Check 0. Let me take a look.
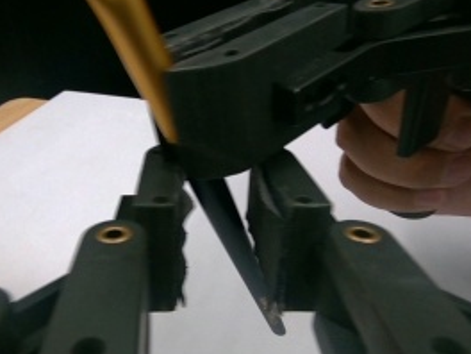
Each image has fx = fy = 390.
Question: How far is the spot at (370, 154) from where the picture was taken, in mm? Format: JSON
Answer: {"result_mm": 154}

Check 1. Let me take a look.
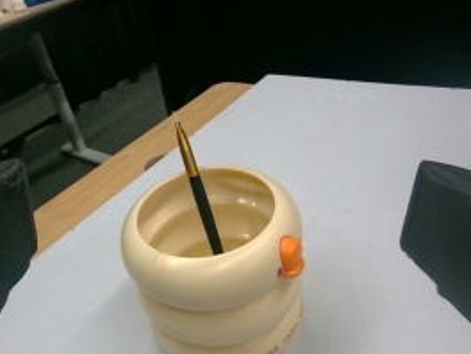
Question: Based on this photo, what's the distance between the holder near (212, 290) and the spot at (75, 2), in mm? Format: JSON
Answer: {"result_mm": 1204}

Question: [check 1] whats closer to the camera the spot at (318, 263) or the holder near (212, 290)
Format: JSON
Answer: {"result": "holder near (212, 290)"}

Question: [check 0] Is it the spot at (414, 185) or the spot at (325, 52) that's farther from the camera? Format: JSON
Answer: {"result": "spot at (414, 185)"}

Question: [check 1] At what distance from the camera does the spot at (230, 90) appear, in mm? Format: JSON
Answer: {"result_mm": 666}

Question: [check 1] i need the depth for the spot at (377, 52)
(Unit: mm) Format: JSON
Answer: {"result_mm": 964}

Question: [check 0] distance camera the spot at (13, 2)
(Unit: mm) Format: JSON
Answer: {"result_mm": 1123}

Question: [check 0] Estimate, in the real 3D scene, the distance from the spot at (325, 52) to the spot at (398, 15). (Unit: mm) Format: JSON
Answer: {"result_mm": 21}

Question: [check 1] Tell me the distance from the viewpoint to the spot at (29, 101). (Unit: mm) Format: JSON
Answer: {"result_mm": 1647}

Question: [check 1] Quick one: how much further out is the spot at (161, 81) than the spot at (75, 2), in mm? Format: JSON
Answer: {"result_mm": 393}

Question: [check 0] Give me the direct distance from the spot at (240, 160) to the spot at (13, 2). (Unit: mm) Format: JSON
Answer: {"result_mm": 1348}

